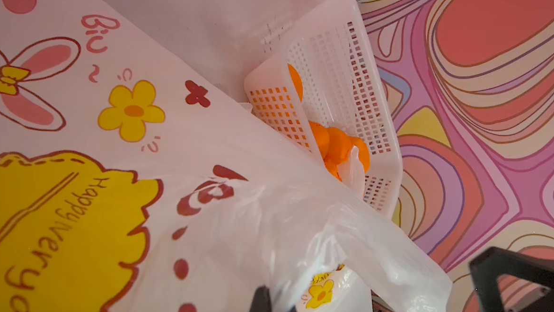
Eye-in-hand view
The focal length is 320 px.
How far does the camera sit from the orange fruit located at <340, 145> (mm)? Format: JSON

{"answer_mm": 506}

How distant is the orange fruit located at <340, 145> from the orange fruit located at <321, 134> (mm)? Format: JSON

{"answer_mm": 61}

